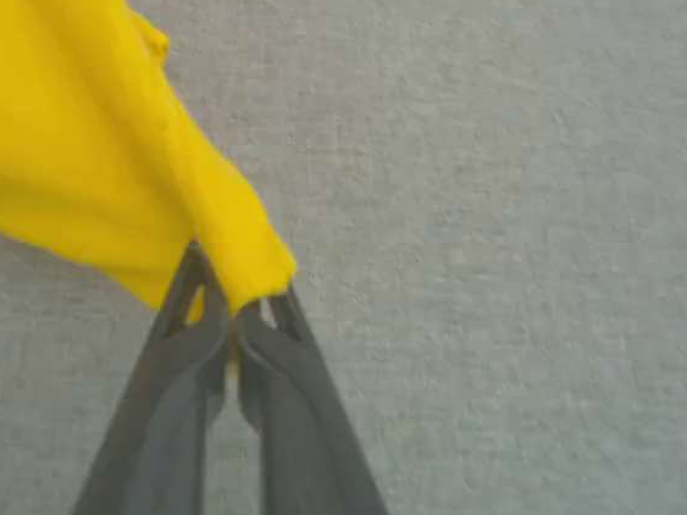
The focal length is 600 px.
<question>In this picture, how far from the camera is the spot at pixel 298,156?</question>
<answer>7.1 in</answer>
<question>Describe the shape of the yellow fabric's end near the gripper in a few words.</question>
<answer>tapers to a blunt corner</answer>
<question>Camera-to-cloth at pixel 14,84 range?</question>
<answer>5.0 in</answer>
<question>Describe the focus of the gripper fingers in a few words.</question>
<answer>blurry, out of focus</answer>
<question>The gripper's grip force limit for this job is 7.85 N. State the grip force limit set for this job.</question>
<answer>7.85 N</answer>
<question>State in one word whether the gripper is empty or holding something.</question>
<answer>holding</answer>
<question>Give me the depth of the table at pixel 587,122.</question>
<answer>8.6 in</answer>
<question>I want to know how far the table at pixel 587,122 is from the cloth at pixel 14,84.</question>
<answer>7.2 in</answer>
